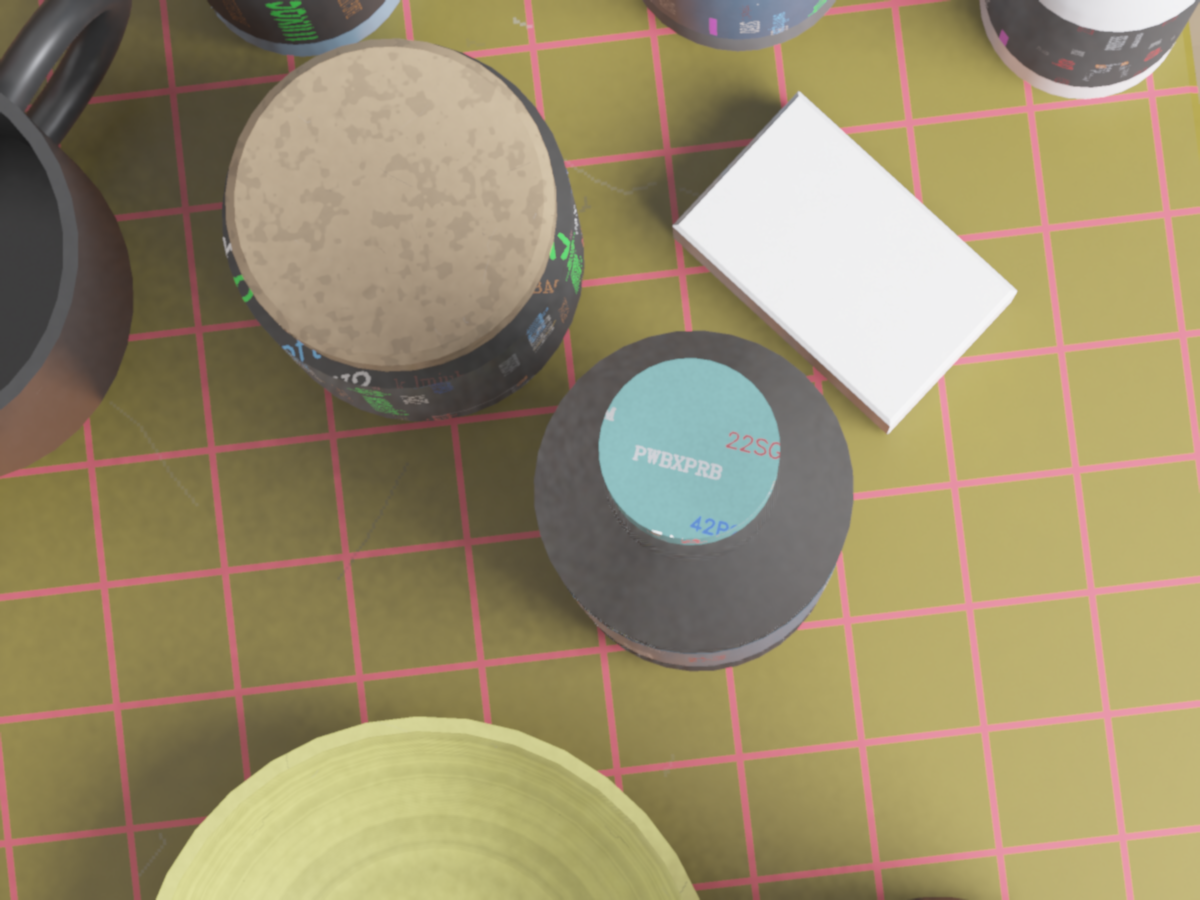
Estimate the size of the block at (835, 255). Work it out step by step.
Real size ≈ 6.4 cm
Edges: (733, 161), (952, 363)
Size in pixels = √((952 - 733)² + (363 - 161)²) = 298 px
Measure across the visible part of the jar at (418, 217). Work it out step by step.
Real size ≈ 7.0 cm
Edges: (279, 344), (537, 110)
Size in pixels = √((537 - 279)² + (344 - 110)²) = 348 px
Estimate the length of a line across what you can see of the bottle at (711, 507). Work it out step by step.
Real size ≈ 5.9 cm
Edges: (551, 420), (831, 573)
Size in pixels = √((831 - 551)² + (573 - 420)²) = 319 px
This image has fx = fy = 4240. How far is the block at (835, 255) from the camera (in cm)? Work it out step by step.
Distance from the camera = focal length × real size / size in pixels = 4240 × 6.4 / 298 = 91.1 cm
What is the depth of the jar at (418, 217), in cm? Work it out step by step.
Distance from the camera = focal length × real size / size in pixels = 4240 × 7.0 / 348 = 85.3 cm
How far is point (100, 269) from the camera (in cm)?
89.0
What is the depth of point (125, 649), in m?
0.933
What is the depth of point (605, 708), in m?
0.928
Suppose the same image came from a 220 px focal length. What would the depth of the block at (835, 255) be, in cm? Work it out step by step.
Distance from the camera = focal length × real size / size in pixels = 220 × 6.4 / 298 = 4.7 cm
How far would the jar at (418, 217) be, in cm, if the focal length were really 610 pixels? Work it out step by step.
Distance from the camera = focal length × real size / size in pixels = 610 × 7.0 / 348 = 12.3 cm
